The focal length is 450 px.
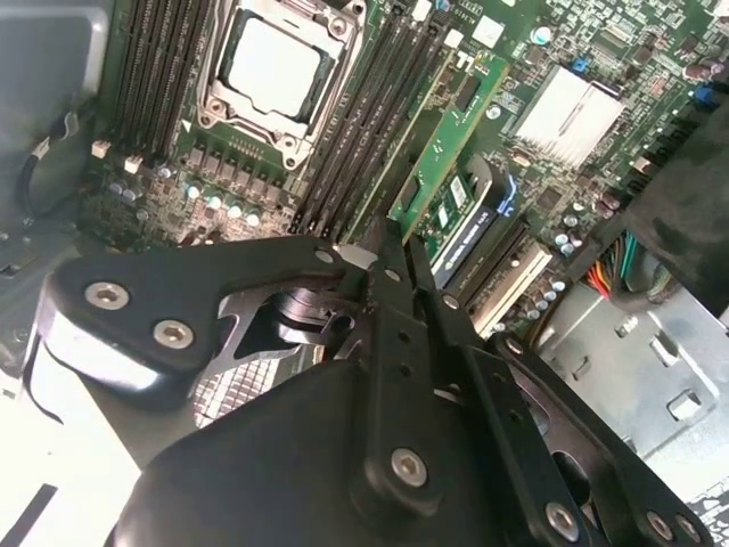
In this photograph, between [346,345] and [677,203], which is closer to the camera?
[346,345]

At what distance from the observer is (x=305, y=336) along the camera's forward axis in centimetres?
11.5

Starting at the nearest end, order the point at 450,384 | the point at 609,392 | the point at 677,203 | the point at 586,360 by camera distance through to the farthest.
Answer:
the point at 450,384
the point at 677,203
the point at 609,392
the point at 586,360

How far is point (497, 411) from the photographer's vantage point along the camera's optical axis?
3.35 inches

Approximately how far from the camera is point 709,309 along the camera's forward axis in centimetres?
18.9

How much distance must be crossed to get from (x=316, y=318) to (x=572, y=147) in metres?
0.209

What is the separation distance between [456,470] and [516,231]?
9.15 inches

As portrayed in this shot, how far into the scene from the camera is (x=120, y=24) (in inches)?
9.71

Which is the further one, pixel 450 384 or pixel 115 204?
pixel 115 204

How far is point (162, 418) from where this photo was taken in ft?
0.238

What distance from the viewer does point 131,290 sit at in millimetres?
78

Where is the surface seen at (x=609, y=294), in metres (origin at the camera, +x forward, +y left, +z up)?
(0.260, -0.143, -0.014)

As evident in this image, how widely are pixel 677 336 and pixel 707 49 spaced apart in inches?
6.00

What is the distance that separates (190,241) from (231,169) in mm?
68

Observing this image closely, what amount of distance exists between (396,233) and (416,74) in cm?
13.3

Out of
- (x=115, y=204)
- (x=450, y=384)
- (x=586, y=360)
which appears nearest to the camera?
(x=450, y=384)

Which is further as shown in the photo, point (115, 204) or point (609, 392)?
point (115, 204)

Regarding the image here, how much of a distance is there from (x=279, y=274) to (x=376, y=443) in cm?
4.9

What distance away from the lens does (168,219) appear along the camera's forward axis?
0.308 metres

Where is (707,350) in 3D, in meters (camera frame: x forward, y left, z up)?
(0.207, -0.160, -0.037)

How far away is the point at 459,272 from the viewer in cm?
30.8

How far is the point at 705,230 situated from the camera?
0.204m

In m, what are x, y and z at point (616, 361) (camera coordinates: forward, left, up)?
(0.254, -0.144, -0.052)
